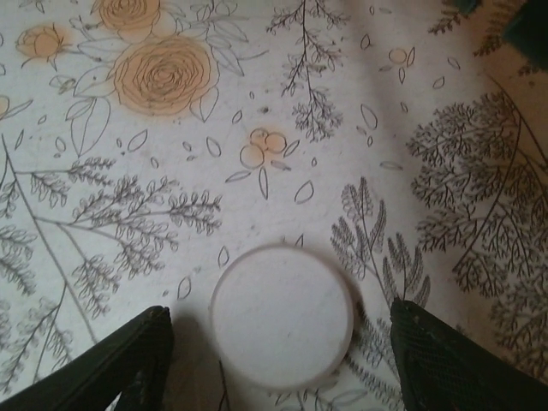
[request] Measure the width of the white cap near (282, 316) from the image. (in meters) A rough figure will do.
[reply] 0.04 m
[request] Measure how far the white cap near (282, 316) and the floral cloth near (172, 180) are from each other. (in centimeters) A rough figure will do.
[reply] 6 cm
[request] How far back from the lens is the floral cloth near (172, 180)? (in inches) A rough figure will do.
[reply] 4 in
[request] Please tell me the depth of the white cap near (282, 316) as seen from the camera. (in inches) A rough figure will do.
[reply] 4 in
